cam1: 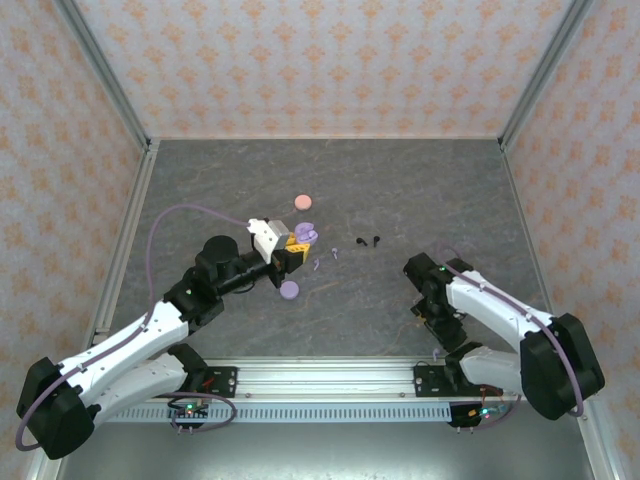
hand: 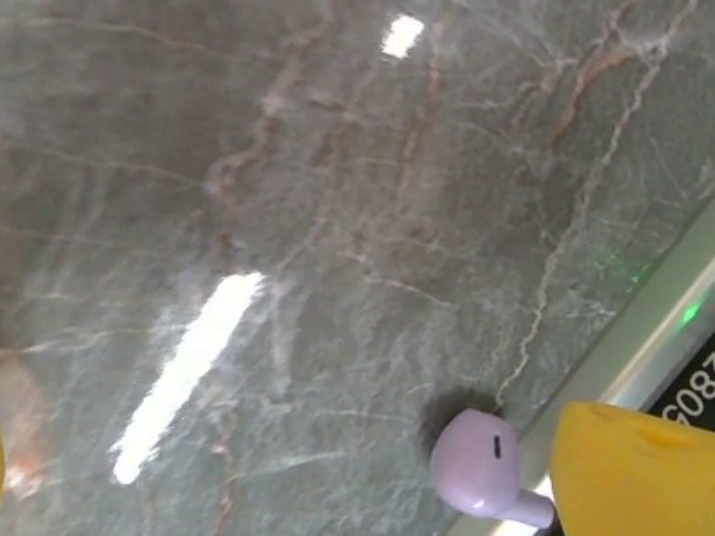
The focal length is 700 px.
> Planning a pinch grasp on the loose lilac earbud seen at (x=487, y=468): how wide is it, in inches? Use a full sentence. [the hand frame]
The estimated width of the loose lilac earbud seen at (x=487, y=468) is 0.6 inches.
